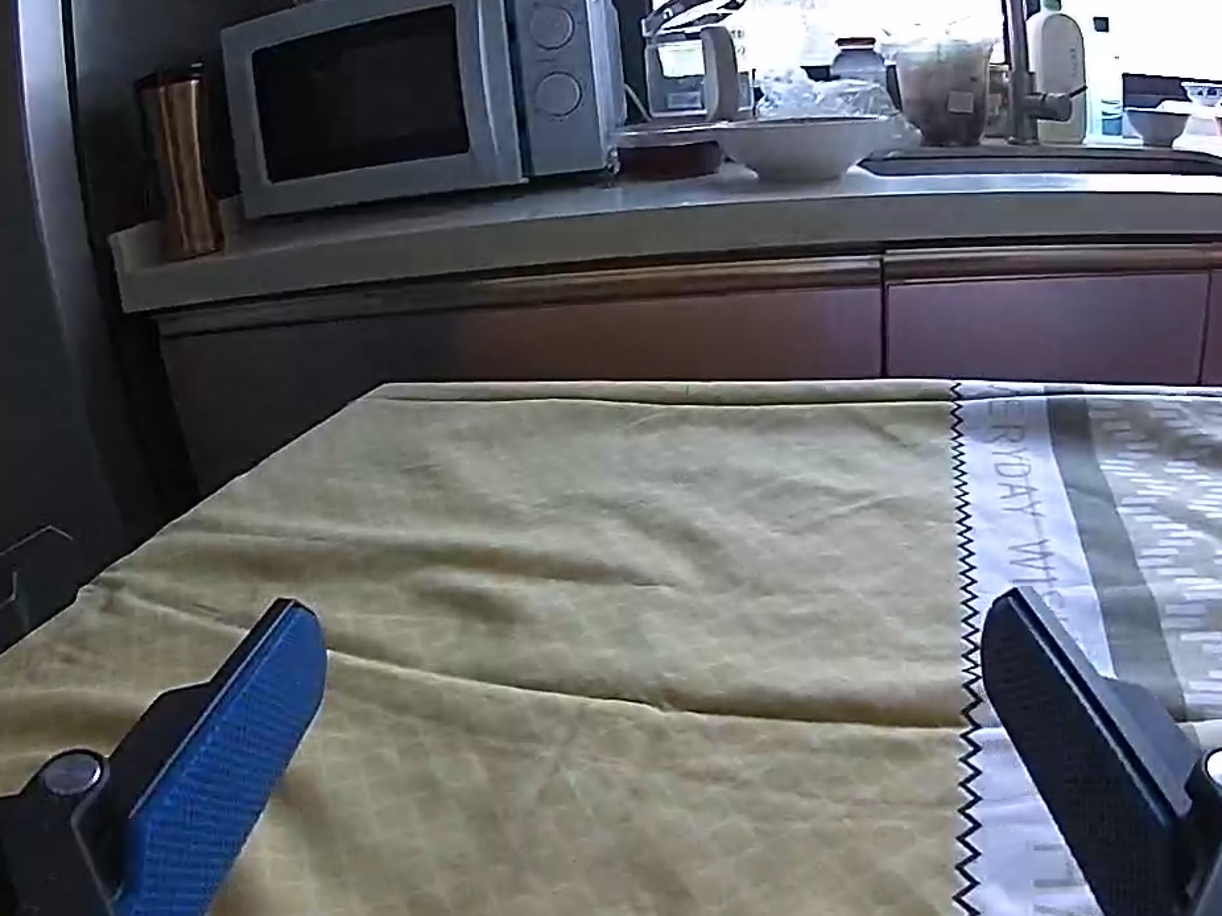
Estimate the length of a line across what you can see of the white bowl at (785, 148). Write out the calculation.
Real size ~ 15.2 cm
Edge pixels: (725, 151), (878, 148)
Size in the image = sqrt((878 - 725)**2 + (151 - 148)**2) = 153 px
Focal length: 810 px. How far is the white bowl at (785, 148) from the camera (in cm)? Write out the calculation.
Distance = focal length * real size / size in the image = 810 * 15.2 / 153 = 80.5 cm
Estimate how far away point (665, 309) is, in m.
0.675
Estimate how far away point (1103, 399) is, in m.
0.376
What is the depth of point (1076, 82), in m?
1.021
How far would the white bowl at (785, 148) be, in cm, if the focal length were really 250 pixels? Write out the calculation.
Distance = focal length * real size / size in the image = 250 * 15.2 / 153 = 24.8 cm
